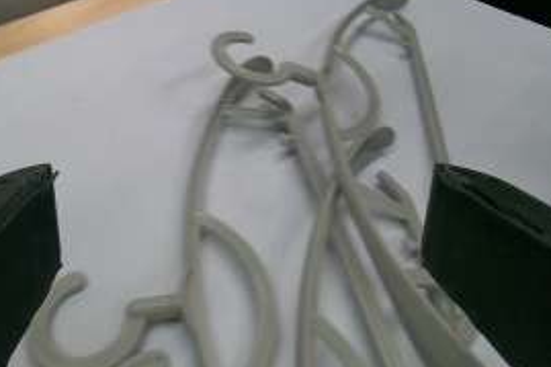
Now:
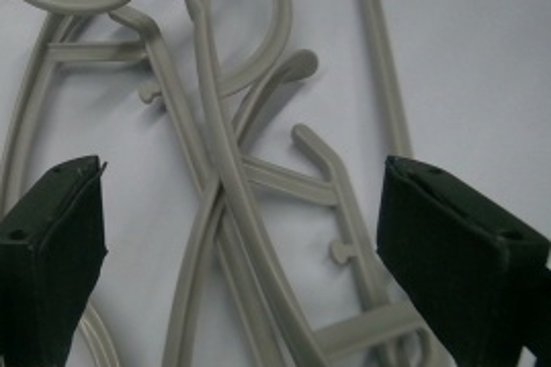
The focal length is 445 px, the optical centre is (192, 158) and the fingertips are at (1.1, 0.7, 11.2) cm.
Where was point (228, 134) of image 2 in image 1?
[345, 159]
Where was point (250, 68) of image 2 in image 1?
[353, 131]
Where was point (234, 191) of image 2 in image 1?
[351, 191]
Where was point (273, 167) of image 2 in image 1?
[369, 189]
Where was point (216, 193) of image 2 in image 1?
[333, 194]
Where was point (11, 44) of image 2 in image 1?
[191, 104]
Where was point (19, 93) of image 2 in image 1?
[203, 129]
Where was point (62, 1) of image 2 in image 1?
[248, 75]
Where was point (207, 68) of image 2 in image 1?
[332, 123]
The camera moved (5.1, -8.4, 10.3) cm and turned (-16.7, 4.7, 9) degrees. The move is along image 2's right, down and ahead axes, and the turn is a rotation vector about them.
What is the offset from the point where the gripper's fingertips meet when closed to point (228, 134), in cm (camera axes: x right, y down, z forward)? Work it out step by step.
Match in image 1: (345, 159)
Lens distortion: small
With the camera's turn undone = (345, 159) rotated by (16.7, -4.7, -9) degrees = (300, 5)
Parallax in y = 5 - 134 = -129 px
Pixels from centre = 5 - 158 = -153 px
Depth = (focal length * move down - pixels from centre * move ahead) / parallax = (445 * (-8.4) - (-153) * 10.3) / (-129) = (-3738 - (-1575.9)) / (-129) = -2162.1 / (-129) = 16.8 cm
Right of the camera = (x - centre x) * depth / focal length = (228 - 192) * 16.8 / 445 = 1.4 cm
Down from the camera = (y - centre y) * depth / focal length = (134 - 158) * 16.8 / 445 = -0.9 cm
Offset = (right, down, depth) - fingertips = (1.4, -0.9, 16.8) - (1.1, 0.7, 11.2) = (0.3, -1.6, 5.6) cm
Is that point where the fingertips would close? no
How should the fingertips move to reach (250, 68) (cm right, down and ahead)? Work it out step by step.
Match in image 1: (353, 131)
Lens distortion: small
With the camera's turn undone = (353, 131) rotated by (16.7, -4.7, -9) degrees = (306, -26)
Parallax in y = -26 - 68 = -94 px
Pixels from centre = -26 - 158 = -184 px
Depth = (focal length * move down - pixels from centre * move ahead) / parallax = (445 * (-8.4) - (-184) * 10.3) / (-94) = (-3738 - (-1895.2)) / (-94) = -1842.8 / (-94) = 19.6 cm
Right of the camera = (x - centre x) * depth / focal length = (250 - 192) * 19.6 / 445 = 2.6 cm
Down from the camera = (y - centre y) * depth / focal length = (68 - 158) * 19.6 / 445 = -4.0 cm
Offset = (right, down, depth) - fingertips = (2.6, -4.0, 19.6) - (1.1, 0.7, 11.2) = (1.5, -4.7, 8.4) cm
Is that point where the fingertips would close? no
